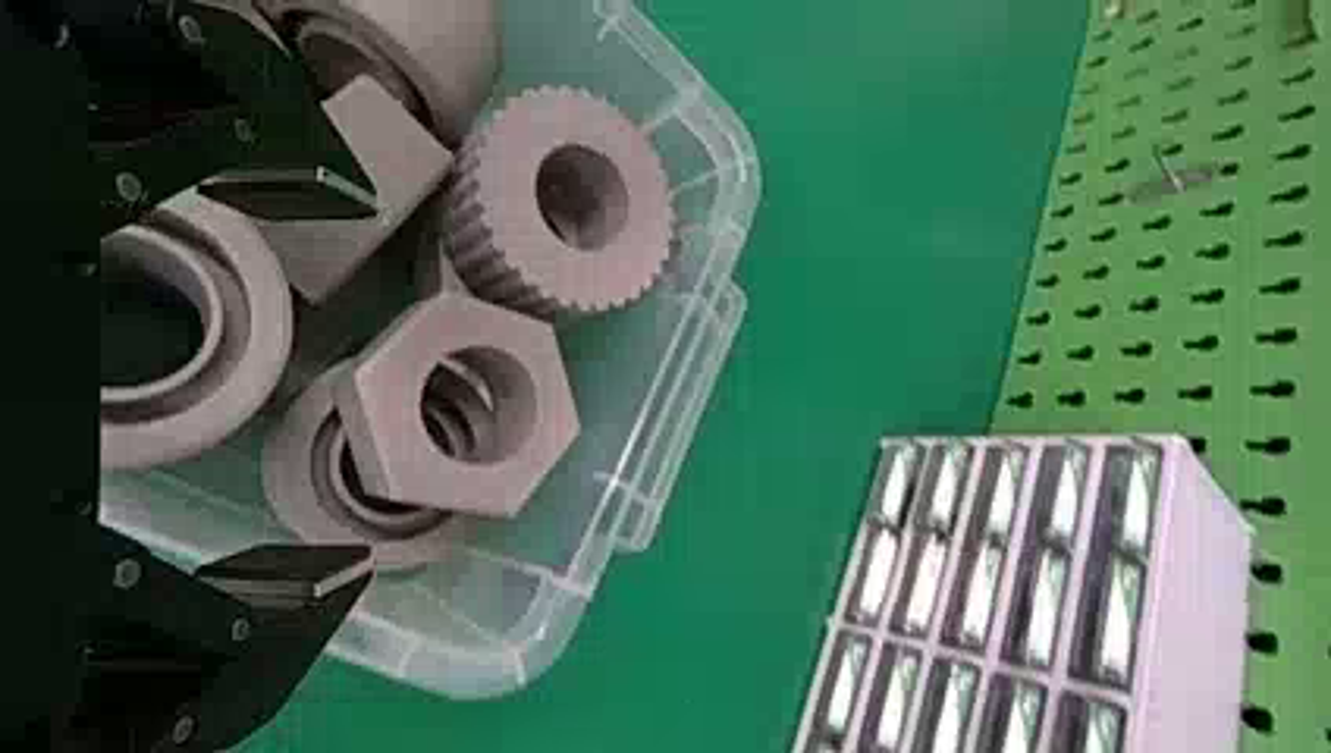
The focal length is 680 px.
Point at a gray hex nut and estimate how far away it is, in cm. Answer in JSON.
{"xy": [456, 334], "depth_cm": 27.5}
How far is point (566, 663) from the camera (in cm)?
41.0
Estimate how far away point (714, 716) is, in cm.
47.0
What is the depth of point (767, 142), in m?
0.547
